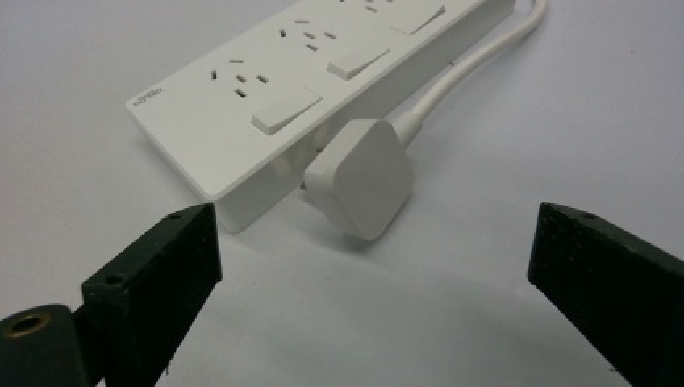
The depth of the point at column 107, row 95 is 214 millimetres.
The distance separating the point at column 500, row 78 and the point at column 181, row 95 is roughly 160 millimetres.
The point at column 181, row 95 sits 165 millimetres from the camera.
